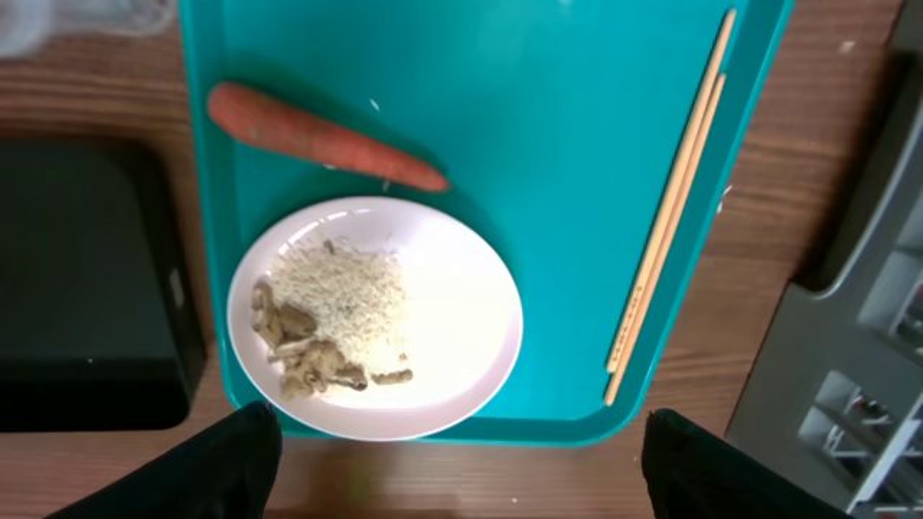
Prompt: lateral/vertical alignment correction for the carrot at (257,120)
Report lengths in millimeters. Leave out the unit. Positive means right and down.
Response: (-103, -33)

Prompt: What about the white bowl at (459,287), within 160 mm of the jaw tips? Answer yes or no.
Response: no

Prompt: What is the remaining forward travel for the fingers to reach the carrot? Report lengths in millimeters. Leave out the unit.
Response: 169

